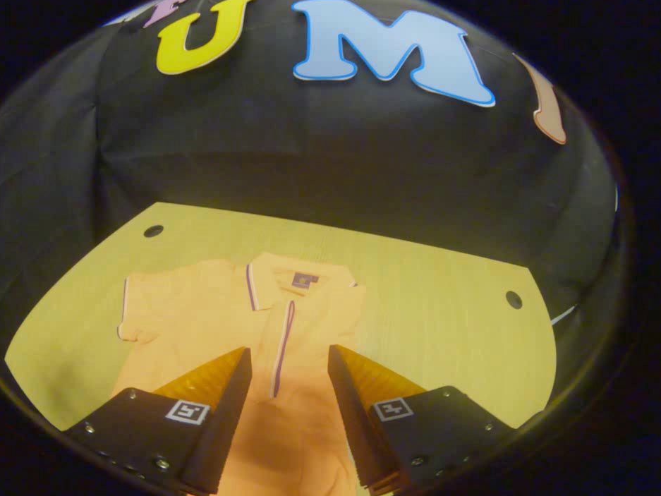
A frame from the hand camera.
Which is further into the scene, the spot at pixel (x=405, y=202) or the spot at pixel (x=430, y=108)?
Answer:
spot at pixel (x=405, y=202)
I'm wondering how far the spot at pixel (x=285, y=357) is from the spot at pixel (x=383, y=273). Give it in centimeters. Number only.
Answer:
23.0
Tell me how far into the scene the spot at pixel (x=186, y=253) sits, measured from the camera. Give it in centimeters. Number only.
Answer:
35.8
